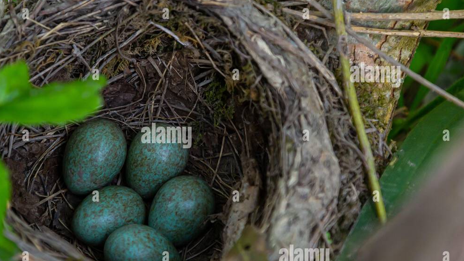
When the spot at pixel (324, 25) and the spot at pixel (209, 108) are compared by distance to the camera, the closer is the spot at pixel (324, 25).
The camera's distance to the blue speckled egg @ (141, 251) comes out to 250 mm.
The camera depth at the egg clutch is 280 mm.
